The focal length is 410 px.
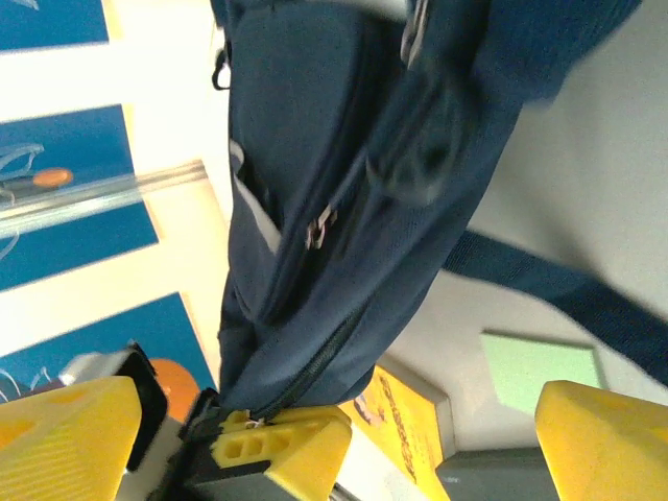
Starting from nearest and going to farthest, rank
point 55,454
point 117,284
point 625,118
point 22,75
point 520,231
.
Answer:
1. point 55,454
2. point 625,118
3. point 520,231
4. point 22,75
5. point 117,284

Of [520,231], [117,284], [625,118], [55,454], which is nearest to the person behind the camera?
[55,454]

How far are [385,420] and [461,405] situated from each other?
5.24 inches

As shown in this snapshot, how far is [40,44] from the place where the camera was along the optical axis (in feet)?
1.492

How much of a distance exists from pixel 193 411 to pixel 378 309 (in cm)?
14.9

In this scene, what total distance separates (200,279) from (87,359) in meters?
0.682

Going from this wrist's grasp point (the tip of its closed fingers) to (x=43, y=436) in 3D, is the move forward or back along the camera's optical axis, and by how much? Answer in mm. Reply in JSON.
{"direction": "back", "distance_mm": 29}

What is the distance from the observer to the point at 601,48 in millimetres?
158

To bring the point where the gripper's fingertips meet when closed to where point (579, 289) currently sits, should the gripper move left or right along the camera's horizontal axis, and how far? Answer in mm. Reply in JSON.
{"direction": "right", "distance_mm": 116}

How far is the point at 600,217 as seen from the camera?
181 millimetres

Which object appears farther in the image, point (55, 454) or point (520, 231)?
point (520, 231)

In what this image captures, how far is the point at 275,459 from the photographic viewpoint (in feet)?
0.578

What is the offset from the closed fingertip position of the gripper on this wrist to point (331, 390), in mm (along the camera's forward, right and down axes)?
(92, -2, 30)

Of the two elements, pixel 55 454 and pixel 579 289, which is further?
pixel 579 289

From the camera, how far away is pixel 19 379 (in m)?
0.705

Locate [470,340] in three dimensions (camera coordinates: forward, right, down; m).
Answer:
(0.285, 0.096, 0.063)

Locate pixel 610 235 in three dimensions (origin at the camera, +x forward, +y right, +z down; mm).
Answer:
(180, 123, -7)

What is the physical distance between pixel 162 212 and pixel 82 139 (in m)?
0.234

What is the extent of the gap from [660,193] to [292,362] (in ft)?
0.524

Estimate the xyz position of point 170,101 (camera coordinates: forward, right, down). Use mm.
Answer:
(655, -259, -239)

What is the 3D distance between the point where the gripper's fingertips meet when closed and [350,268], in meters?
0.054

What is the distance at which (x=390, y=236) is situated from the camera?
128 mm

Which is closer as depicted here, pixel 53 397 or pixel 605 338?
pixel 53 397

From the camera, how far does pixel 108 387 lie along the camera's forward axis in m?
0.083

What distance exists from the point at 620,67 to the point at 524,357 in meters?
0.161

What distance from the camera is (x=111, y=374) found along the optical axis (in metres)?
0.181

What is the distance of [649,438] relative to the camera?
0.216 ft
